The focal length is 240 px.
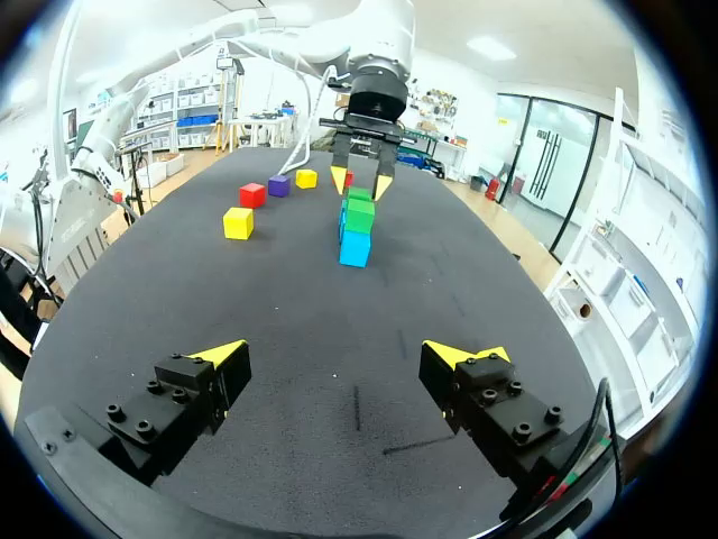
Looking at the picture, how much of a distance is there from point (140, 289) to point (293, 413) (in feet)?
0.651

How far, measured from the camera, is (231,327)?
6.99 inches

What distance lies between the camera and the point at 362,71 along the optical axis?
0.217 meters

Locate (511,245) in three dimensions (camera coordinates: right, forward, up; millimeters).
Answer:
(2053, 2382, 197)

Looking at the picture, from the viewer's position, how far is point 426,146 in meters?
3.955

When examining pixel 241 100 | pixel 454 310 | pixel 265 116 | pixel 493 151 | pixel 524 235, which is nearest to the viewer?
pixel 454 310

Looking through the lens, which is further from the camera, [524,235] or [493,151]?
[493,151]

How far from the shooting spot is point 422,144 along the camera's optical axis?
3.938 m

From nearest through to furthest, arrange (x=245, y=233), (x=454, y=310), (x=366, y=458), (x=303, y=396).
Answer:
(x=366, y=458) < (x=303, y=396) < (x=454, y=310) < (x=245, y=233)

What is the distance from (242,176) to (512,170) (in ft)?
15.788

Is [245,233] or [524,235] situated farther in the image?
[524,235]

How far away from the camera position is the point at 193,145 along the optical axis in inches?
141.77

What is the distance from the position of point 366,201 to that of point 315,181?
204 mm

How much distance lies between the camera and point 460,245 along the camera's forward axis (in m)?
0.364

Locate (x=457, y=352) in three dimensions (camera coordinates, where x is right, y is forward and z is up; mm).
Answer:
(46, 83, -36)

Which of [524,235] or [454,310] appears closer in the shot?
[454,310]

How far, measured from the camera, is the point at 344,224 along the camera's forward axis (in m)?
0.270

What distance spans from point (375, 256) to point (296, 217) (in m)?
0.133

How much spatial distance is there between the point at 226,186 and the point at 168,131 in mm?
5103

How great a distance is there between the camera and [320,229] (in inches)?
12.79

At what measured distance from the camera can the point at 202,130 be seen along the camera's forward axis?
11.401 ft

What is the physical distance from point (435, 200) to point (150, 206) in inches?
100.15

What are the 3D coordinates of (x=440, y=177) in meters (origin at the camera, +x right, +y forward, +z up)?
(1.907, 4.205, 1.646)
